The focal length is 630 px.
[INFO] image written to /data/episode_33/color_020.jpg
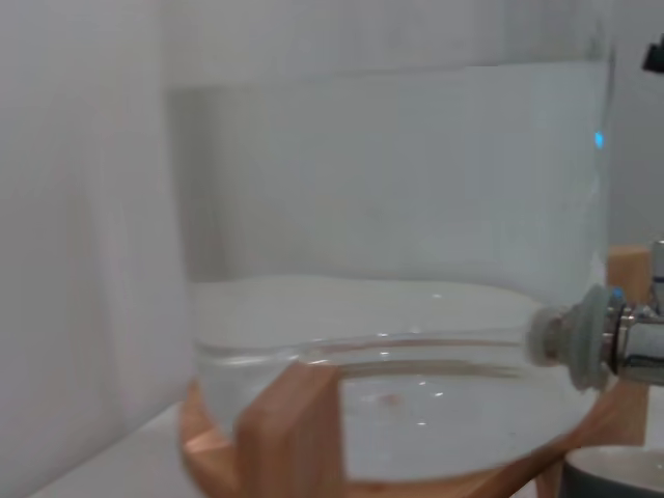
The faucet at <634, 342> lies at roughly 184 millimeters from the camera.
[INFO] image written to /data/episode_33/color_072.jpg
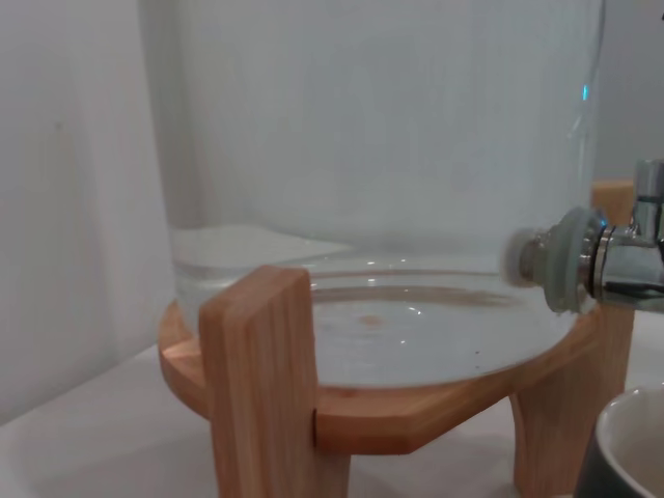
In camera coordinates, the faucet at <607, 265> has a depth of 183 millimeters.
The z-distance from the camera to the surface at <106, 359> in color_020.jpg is 409 millimeters.
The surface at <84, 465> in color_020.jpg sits 391 millimeters from the camera.
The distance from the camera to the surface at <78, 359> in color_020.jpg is 391 millimeters.
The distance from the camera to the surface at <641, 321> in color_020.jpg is 184 millimeters.
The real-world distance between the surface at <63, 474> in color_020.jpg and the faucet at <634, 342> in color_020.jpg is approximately 339 millimeters.
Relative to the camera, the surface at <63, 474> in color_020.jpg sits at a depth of 387 millimeters.
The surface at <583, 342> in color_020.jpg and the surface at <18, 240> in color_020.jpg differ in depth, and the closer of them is the surface at <583, 342> in color_020.jpg.
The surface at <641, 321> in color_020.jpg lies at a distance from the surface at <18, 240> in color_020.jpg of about 309 millimeters.
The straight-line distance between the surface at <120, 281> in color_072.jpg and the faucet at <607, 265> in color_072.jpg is 325 millimeters.
